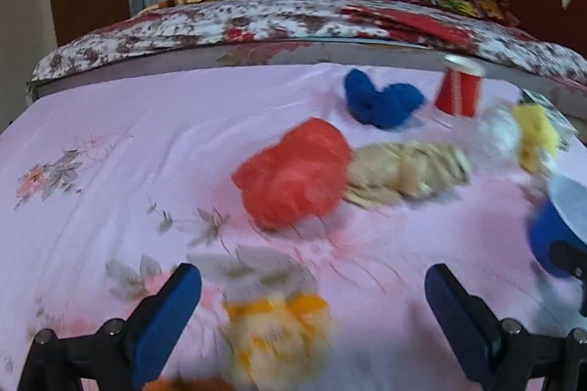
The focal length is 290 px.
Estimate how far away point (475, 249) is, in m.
0.185
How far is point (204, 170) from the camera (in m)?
0.247
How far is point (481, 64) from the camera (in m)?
0.530
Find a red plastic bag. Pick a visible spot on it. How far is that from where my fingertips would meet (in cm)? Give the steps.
Where the fingertips would meet: pixel (309, 261), depth ~ 13.1 cm
Red plastic bag: pixel (291, 181), depth ~ 16.4 cm
Ahead = object depth - fingertip depth = 16.4 - 13.1 = 3.3 cm
Right of the fingertips ~ -1.0 cm
Down from the fingertips ~ -3.8 cm
Distance = sqrt(ahead**2 + right**2 + down**2) = sqrt(3.3**2 + (-1.0)**2 + (-3.8)**2) = 5.1 cm
